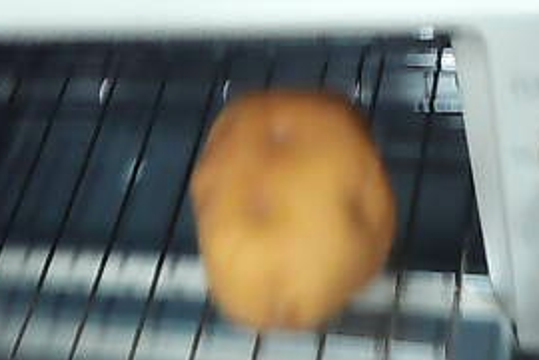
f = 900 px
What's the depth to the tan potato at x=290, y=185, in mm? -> 265 mm
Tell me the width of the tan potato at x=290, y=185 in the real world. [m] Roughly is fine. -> 0.06 m
